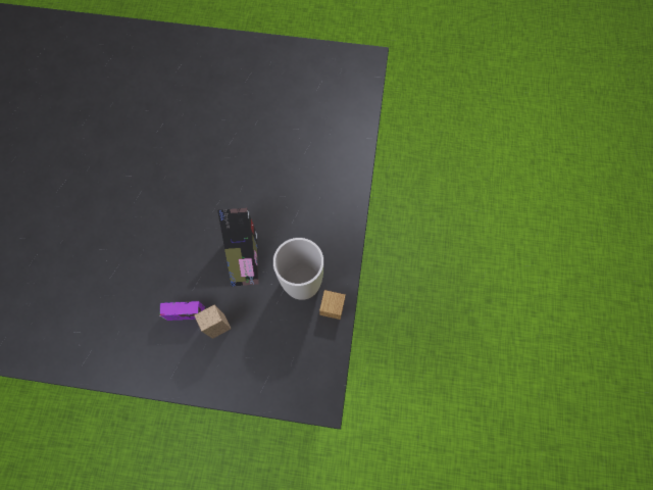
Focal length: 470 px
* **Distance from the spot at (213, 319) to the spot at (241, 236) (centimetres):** 17.8 cm
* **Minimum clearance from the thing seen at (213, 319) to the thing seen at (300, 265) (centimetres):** 13.3 cm
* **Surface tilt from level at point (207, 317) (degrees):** 0 deg
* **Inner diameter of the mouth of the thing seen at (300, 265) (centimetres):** 8.8 cm
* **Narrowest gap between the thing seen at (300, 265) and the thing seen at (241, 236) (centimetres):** 5.5 cm
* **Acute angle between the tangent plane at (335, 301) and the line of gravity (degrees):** 90 deg
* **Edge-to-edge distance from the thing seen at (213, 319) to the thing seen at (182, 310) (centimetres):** 1.2 cm
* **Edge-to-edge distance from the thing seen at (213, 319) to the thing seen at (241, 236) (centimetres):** 6.3 cm
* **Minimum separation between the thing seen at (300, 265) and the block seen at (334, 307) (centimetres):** 1.3 cm
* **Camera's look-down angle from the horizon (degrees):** 70 deg
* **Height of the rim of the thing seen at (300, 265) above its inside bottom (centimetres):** 13.8 cm
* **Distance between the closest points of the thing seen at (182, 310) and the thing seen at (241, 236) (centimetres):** 7.1 cm
